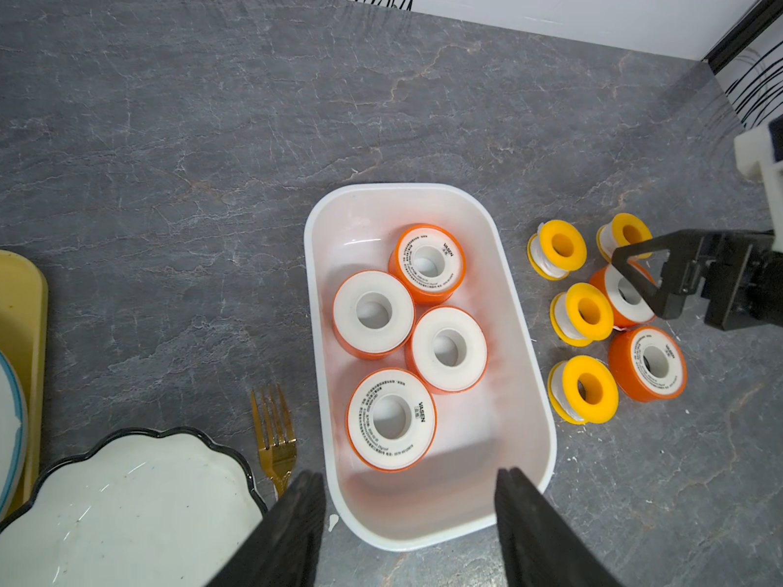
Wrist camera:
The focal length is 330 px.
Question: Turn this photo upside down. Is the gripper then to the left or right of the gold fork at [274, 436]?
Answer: left

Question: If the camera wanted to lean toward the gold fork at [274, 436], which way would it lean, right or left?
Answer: left

